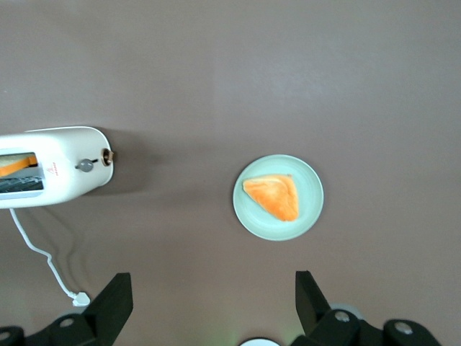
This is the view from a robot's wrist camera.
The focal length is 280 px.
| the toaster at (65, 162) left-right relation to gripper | Left |
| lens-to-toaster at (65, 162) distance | 47.2 centimeters |
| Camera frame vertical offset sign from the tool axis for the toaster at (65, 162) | Up |
